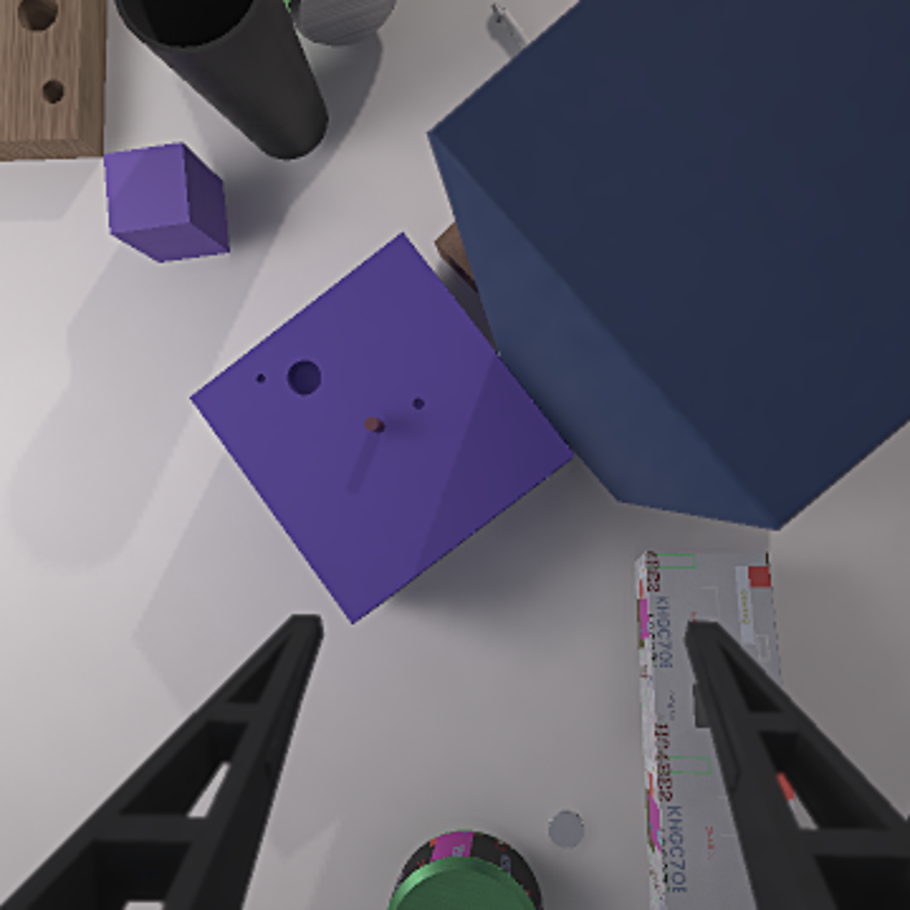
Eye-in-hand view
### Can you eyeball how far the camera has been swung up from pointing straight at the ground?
8°

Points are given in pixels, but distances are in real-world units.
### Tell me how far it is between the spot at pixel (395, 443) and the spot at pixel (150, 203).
19.6 cm

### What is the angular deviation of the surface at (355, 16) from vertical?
0°

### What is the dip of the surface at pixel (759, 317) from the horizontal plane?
0°

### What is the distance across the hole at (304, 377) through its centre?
1.8 cm

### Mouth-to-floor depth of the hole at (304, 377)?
1.0 cm

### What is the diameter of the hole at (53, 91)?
1.5 cm

